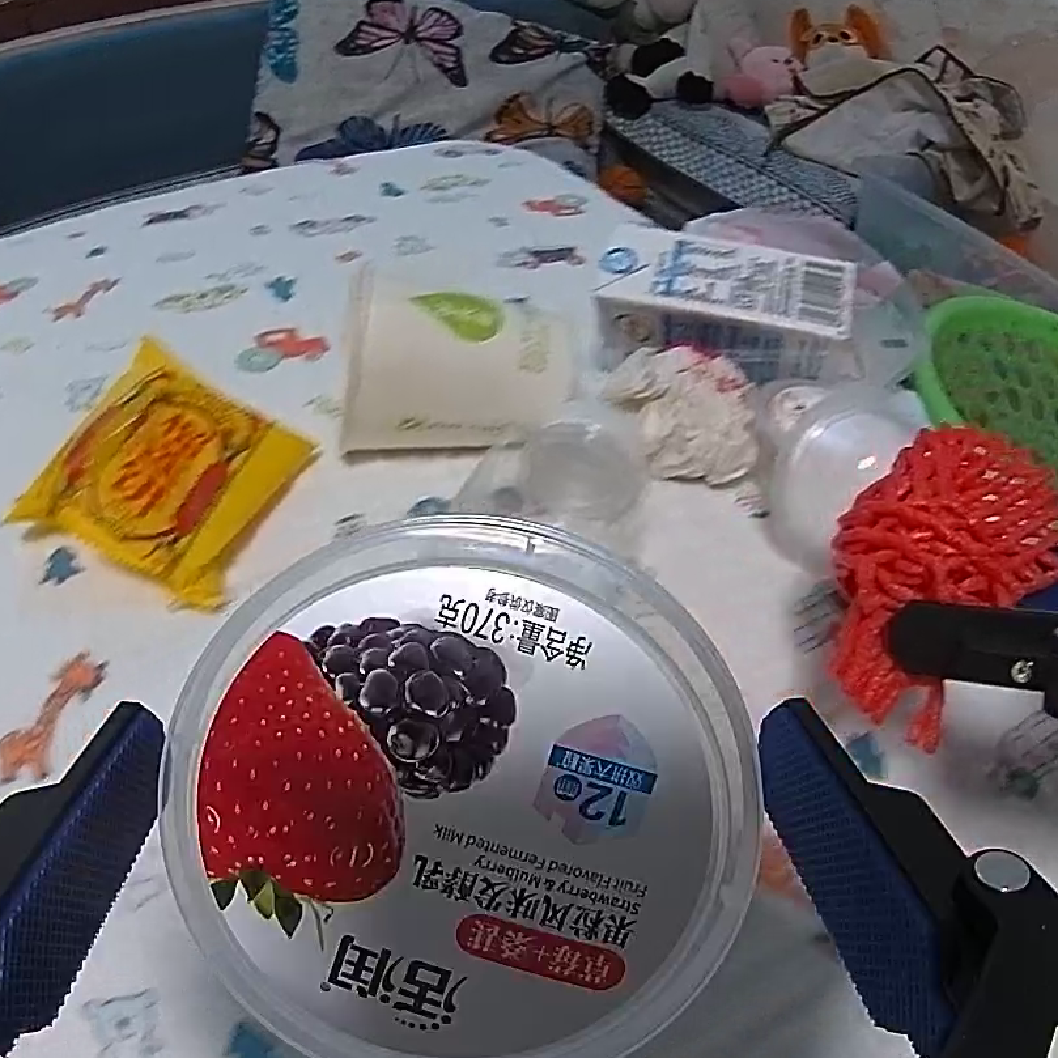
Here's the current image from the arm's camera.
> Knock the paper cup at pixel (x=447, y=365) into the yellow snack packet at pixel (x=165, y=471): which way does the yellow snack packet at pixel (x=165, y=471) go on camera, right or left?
Left
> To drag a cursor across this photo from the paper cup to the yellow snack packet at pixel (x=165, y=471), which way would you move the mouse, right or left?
Left
